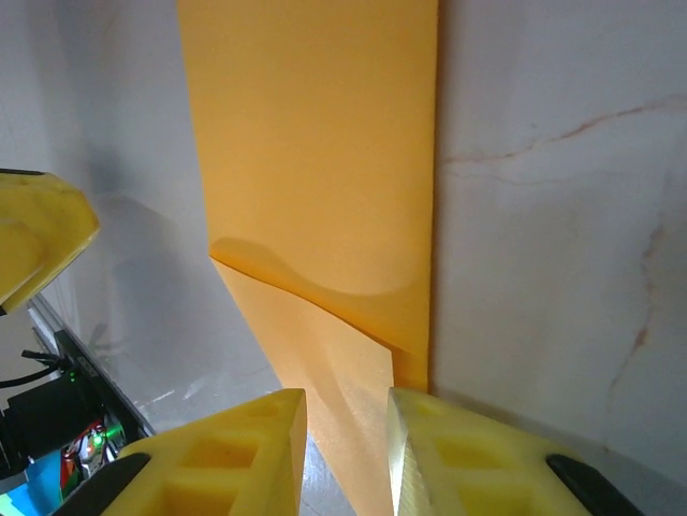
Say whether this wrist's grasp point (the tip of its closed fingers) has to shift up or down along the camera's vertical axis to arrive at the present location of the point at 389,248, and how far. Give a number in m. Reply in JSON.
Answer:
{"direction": "up", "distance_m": 0.036}

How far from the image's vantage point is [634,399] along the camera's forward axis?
70 mm

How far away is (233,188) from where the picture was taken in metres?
0.137

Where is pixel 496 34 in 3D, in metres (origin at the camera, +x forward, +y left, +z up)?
(0.069, -0.026, 0.037)

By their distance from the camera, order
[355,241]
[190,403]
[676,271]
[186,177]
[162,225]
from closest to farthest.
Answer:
[676,271], [355,241], [186,177], [162,225], [190,403]

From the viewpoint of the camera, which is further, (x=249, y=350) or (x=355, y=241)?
(x=249, y=350)

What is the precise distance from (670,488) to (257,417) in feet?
0.234

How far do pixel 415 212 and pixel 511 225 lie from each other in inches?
0.81

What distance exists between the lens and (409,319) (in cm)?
9.9

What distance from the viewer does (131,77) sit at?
0.169 m

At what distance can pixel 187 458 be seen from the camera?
6.5 centimetres

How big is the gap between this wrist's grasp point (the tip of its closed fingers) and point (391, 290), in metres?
0.029

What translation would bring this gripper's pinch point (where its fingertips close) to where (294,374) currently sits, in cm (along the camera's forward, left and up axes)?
(4.7, 1.7, -0.5)

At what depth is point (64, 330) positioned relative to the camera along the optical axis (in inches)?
18.68

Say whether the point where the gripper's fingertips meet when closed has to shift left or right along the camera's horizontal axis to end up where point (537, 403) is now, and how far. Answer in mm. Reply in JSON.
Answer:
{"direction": "right", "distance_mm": 37}

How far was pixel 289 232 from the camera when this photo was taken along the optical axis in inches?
4.84

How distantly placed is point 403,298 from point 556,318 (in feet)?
0.111

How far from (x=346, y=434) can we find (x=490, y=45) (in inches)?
4.34

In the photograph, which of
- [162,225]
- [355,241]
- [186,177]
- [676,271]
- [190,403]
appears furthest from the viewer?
[190,403]

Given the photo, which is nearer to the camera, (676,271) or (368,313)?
(676,271)

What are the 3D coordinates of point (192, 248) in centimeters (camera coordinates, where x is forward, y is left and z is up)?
(17.3, 6.1, 0.4)

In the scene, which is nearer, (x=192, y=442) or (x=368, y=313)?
(x=192, y=442)

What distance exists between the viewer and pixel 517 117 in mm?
70

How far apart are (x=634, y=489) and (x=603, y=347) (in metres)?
0.027

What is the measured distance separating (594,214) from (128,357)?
0.314m

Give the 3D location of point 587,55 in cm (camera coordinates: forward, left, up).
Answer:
(6.1, -3.6, 3.0)

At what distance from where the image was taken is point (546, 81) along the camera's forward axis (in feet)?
0.215
